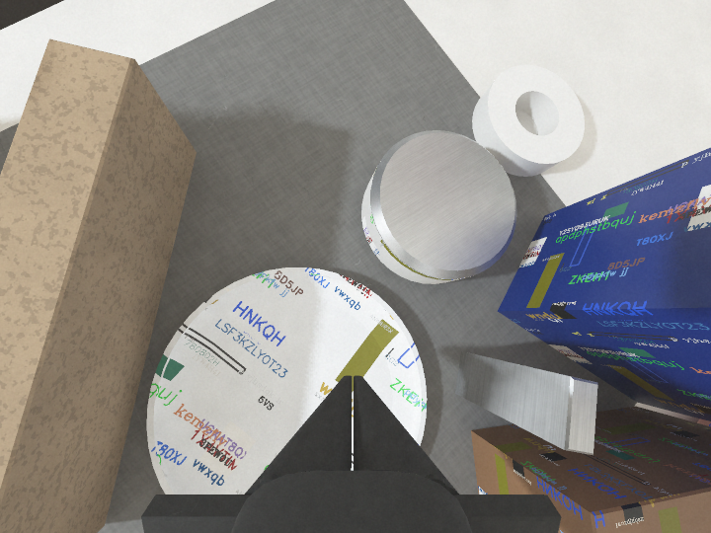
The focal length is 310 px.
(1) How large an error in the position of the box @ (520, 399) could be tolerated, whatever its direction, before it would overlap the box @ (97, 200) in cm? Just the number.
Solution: 17.2
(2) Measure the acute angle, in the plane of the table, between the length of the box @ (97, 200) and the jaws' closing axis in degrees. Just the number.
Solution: 82
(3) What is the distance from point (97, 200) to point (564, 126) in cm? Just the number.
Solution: 25.8
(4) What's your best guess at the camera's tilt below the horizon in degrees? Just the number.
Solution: 77
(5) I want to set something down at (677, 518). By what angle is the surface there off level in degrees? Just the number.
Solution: 0
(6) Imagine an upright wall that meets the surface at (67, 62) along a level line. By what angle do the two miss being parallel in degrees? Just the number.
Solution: 90
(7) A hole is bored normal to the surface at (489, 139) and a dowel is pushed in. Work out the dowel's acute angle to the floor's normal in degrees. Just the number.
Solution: 90
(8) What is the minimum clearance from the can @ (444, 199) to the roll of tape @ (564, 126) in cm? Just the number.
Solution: 2.3
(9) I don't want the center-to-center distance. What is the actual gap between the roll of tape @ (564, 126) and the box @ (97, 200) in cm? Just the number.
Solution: 18.0
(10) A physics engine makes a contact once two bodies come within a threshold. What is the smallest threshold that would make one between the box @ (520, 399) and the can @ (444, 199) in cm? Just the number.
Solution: 4.3
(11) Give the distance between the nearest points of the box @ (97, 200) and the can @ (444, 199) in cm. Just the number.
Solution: 10.1
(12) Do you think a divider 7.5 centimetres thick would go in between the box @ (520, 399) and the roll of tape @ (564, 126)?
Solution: Yes.
